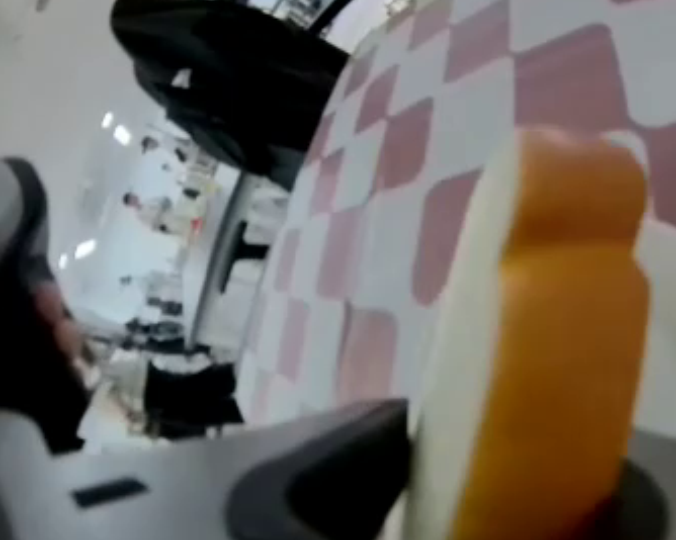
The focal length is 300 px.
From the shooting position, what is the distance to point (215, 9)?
1.267 feet

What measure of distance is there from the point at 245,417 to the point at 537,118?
0.460m

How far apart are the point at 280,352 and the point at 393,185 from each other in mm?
224

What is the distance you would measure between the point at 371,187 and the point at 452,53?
0.448ft

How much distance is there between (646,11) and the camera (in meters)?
0.073

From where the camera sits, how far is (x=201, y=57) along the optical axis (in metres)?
0.403

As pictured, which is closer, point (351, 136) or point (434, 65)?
point (434, 65)

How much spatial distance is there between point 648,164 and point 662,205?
0.79 inches

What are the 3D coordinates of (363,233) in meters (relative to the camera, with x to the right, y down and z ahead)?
(0.020, -0.031, 0.259)

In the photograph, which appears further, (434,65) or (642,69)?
(434,65)

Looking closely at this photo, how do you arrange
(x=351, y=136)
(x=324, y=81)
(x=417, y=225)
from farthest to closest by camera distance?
(x=324, y=81), (x=351, y=136), (x=417, y=225)

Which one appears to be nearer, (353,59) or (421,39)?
(421,39)

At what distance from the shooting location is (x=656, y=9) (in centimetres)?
6.8

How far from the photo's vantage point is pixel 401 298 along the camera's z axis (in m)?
0.200

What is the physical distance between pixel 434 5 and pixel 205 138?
0.633 metres

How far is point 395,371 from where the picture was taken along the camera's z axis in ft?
0.627

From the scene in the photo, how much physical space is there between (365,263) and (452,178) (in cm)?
9.8

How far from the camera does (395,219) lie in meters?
0.224

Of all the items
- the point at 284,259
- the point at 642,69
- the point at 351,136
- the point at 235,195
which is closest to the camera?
the point at 642,69

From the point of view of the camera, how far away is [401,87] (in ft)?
0.866

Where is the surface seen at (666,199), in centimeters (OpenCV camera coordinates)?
(12.3, -2.7, 7.0)

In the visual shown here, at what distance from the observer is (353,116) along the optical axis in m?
0.342

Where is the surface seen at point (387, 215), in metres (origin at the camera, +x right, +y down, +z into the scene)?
(0.037, -0.043, 0.234)
